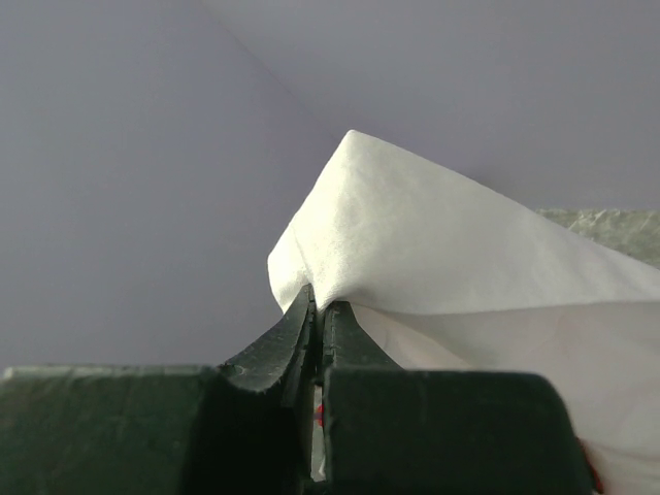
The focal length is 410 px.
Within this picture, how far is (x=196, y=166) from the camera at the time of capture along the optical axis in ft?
2.48

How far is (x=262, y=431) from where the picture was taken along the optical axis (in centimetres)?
5.2

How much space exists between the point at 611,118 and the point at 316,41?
1.535 ft

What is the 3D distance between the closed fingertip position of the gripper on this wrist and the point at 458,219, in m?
0.07

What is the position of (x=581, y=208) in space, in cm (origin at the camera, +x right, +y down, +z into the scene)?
(43.2, -6.5, 71.5)

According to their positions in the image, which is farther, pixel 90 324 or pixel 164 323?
pixel 164 323

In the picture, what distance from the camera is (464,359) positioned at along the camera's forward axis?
7.22 inches

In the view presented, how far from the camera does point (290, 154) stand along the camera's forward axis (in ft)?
2.87

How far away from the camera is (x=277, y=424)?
0.05 metres

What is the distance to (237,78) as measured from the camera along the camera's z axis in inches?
30.99

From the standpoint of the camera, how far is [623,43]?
0.45 m

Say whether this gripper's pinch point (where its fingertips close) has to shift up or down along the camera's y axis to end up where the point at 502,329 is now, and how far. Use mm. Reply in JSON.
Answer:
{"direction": "down", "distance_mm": 21}

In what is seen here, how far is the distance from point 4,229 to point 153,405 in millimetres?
723

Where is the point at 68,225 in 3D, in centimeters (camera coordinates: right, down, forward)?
(-42.5, -3.2, 63.2)

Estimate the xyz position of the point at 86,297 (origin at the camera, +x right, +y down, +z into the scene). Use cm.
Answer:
(-41.2, 8.5, 65.7)

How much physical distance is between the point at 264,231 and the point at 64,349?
40.3 centimetres

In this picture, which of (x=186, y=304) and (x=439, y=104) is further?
(x=186, y=304)

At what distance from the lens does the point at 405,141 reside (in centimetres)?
81.8

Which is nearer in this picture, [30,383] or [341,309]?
[30,383]

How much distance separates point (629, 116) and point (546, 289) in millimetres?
480

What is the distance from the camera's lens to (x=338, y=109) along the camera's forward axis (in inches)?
32.84

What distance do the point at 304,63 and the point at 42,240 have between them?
0.53 metres

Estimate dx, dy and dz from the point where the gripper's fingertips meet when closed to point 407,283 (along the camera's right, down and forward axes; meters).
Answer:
(0.032, -0.004, 0.008)

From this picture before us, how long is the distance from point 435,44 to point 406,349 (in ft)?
1.77

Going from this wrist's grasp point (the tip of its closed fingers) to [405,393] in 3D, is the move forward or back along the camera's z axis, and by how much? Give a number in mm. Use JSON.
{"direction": "back", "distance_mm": 117}

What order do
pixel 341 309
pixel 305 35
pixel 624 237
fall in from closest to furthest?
pixel 341 309 < pixel 624 237 < pixel 305 35

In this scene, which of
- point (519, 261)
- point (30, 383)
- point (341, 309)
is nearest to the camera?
point (30, 383)
